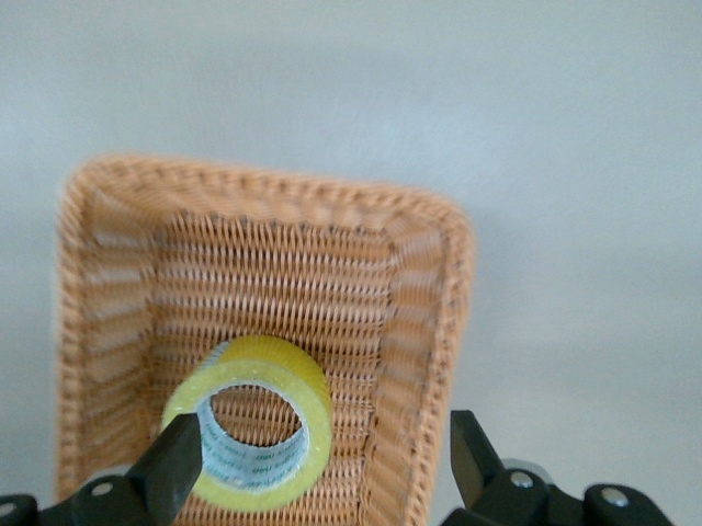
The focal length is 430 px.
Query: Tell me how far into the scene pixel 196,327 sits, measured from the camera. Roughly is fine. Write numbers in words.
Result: thirty-one centimetres
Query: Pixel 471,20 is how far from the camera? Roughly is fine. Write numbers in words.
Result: twenty-eight centimetres
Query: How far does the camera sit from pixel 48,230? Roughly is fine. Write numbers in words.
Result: twenty-nine centimetres
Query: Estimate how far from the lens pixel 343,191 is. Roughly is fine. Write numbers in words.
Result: twenty-five centimetres
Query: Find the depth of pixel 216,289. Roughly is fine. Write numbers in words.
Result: thirty centimetres
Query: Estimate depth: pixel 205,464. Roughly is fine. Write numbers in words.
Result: twenty-nine centimetres
